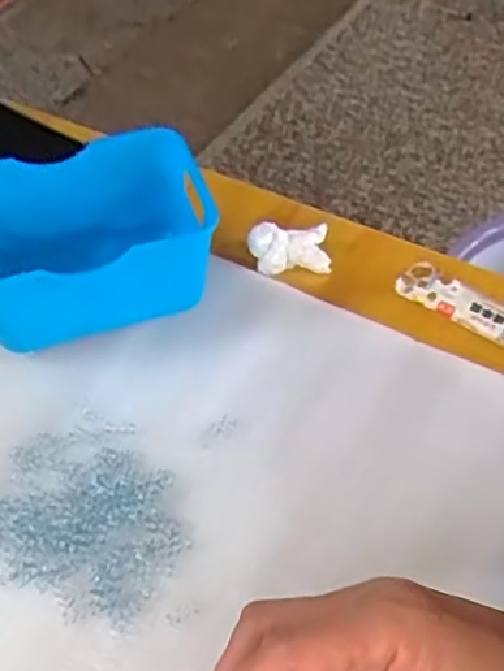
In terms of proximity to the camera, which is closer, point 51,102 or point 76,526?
point 76,526

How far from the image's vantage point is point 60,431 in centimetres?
44.6

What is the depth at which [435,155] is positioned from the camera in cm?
134.7

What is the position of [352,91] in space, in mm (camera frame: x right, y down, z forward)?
(179, -422, 1438)

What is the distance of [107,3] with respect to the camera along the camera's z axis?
154.3 cm

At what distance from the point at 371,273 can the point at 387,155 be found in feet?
2.84

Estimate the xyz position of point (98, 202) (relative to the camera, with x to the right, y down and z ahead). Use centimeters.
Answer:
(-9.4, -8.0, 51.1)

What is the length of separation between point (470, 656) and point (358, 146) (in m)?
1.20

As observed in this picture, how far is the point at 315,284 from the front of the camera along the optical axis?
1.706 feet

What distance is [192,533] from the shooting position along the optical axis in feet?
1.31

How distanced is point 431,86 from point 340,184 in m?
0.28

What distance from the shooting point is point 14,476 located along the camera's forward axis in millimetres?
428

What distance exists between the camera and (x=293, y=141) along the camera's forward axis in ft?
4.59

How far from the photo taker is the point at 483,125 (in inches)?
54.32

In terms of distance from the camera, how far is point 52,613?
1.235 feet

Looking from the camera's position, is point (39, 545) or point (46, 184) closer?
point (39, 545)

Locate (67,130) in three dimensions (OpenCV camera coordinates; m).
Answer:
(-0.137, -0.150, 0.626)

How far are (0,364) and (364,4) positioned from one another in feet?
4.60

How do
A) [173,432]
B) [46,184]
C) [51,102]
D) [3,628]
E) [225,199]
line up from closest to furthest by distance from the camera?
[3,628] < [173,432] < [46,184] < [225,199] < [51,102]

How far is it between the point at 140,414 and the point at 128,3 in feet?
4.26

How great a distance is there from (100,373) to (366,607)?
26.6 cm

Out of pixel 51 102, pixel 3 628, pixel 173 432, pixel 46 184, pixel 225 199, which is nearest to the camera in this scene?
pixel 3 628

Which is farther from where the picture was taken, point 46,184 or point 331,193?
point 331,193
